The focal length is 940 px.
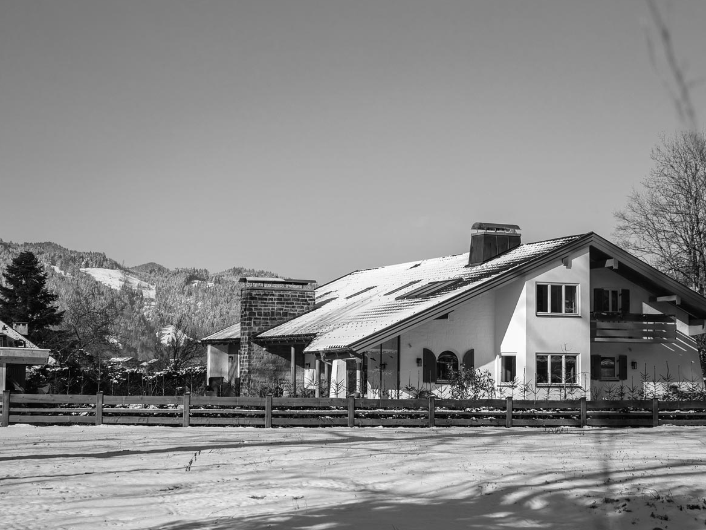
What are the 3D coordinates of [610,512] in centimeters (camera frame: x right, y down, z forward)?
(343, 329, 1233)

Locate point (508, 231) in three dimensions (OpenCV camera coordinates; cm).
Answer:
(647, -140, 3895)

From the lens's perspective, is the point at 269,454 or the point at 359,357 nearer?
the point at 269,454

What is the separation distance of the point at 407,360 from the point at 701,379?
11.9 m

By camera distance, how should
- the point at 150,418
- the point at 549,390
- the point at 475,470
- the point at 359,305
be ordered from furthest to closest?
the point at 359,305
the point at 549,390
the point at 150,418
the point at 475,470

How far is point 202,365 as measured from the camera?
58.7 m

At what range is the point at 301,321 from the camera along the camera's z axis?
41.4m

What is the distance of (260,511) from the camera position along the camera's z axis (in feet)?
41.2

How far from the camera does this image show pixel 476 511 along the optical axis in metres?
12.9

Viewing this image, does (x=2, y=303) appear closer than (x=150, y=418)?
No

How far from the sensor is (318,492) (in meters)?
14.2

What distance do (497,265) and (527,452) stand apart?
1615 centimetres

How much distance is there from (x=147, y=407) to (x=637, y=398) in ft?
56.4

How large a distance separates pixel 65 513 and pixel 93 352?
140ft

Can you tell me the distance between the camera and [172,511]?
1250 centimetres

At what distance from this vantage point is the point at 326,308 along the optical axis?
42905mm

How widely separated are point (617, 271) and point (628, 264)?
159 cm

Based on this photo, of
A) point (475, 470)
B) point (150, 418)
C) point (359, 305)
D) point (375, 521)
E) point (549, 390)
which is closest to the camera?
point (375, 521)

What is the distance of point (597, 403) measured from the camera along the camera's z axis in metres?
28.7

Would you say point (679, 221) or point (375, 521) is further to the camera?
point (679, 221)

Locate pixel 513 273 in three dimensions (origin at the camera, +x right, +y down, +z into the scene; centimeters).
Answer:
(554, 28, 3217)

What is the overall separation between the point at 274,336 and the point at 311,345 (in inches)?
214

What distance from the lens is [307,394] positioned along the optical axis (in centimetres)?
3651
